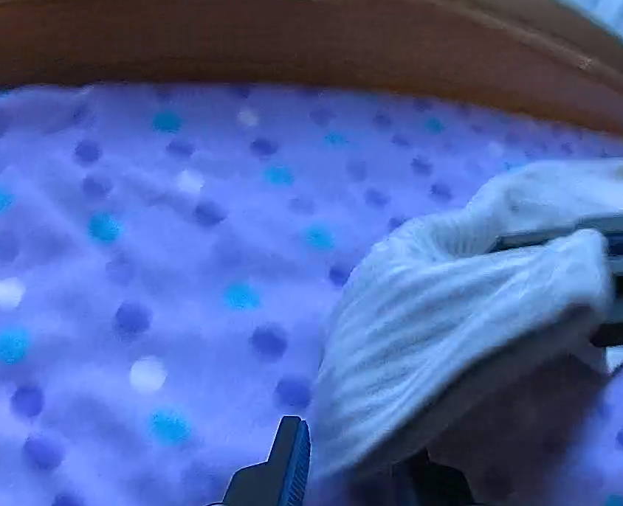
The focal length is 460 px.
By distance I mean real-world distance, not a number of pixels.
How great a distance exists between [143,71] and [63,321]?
15.0 centimetres

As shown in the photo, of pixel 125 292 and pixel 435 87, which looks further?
pixel 435 87

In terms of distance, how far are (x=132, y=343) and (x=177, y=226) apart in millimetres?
51

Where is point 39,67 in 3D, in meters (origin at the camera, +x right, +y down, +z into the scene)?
(-0.139, -0.098, 0.187)

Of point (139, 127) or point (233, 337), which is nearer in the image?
point (233, 337)

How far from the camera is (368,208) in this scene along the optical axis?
0.201 metres

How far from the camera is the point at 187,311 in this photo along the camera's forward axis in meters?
0.140

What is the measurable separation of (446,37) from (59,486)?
0.338 metres

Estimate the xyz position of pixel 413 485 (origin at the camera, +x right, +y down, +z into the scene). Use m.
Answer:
(0.021, 0.048, 0.083)

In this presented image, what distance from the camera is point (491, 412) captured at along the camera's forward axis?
0.144m

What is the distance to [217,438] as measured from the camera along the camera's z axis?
0.375ft

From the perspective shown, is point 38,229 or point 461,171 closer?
point 38,229

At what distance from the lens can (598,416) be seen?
15.5cm

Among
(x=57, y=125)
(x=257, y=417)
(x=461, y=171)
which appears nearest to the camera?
(x=257, y=417)

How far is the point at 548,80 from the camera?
360 mm

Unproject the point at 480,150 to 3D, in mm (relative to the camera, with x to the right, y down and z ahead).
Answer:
(109, -69, 278)

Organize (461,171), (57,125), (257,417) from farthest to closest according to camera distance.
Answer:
(461,171) > (57,125) > (257,417)

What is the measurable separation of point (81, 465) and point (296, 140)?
0.172 m

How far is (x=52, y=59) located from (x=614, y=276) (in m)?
0.248

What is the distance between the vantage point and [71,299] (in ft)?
0.425

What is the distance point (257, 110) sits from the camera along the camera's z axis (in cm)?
23.0

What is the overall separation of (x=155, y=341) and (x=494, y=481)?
0.385ft

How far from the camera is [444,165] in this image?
0.249 m
